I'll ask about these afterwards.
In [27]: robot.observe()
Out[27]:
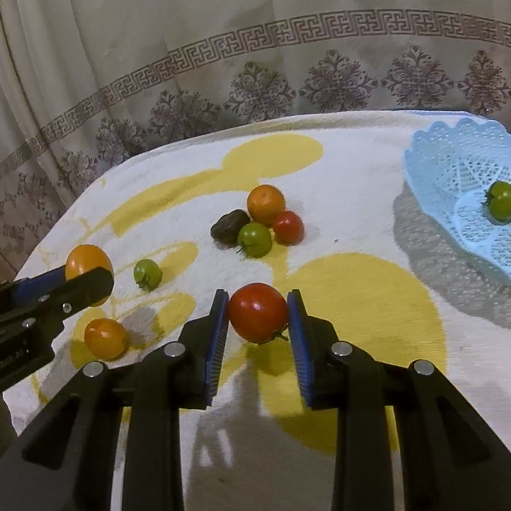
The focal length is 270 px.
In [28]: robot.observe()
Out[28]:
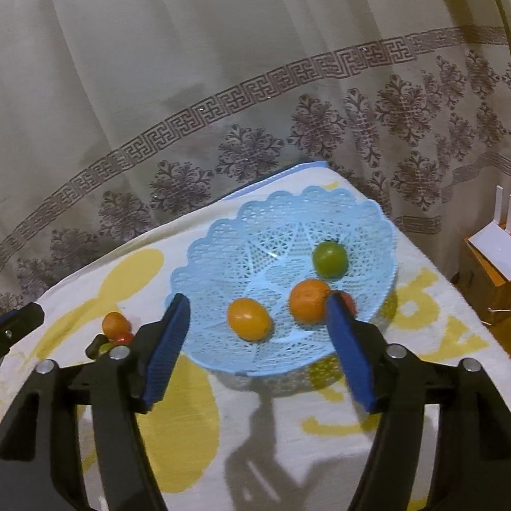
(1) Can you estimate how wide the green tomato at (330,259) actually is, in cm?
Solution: 3.4 cm.
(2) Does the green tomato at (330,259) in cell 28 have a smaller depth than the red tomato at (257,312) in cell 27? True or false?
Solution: False.
